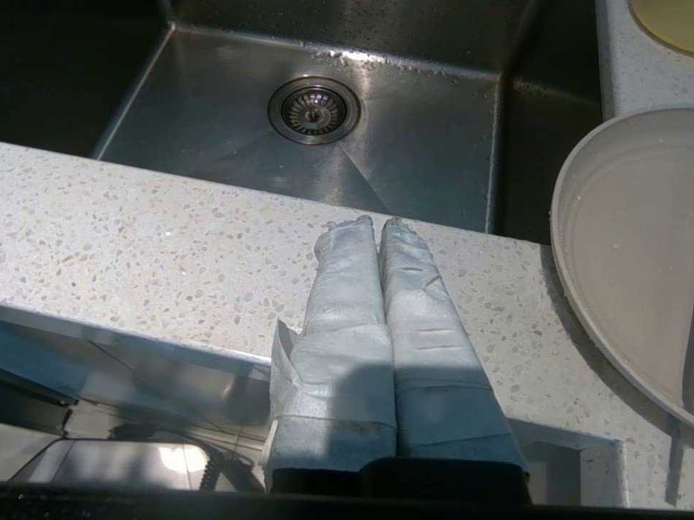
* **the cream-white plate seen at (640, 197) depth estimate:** 26.5 cm
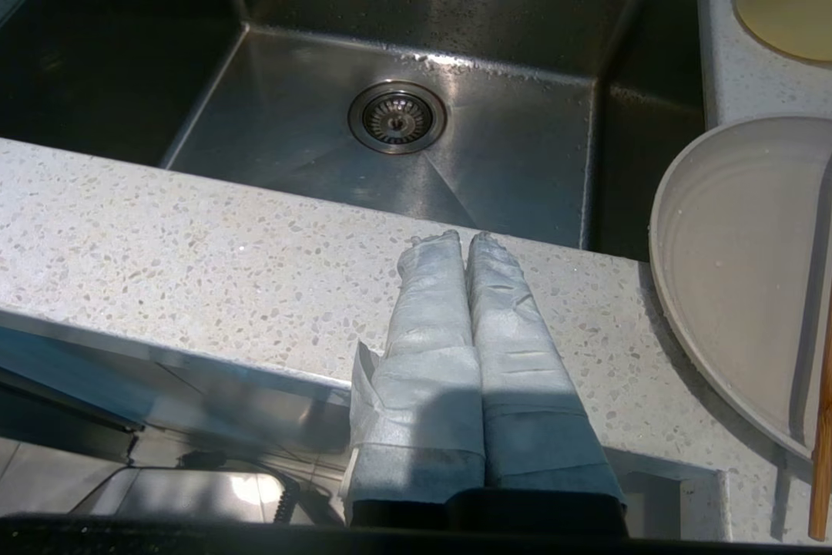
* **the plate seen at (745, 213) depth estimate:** 26.5 cm
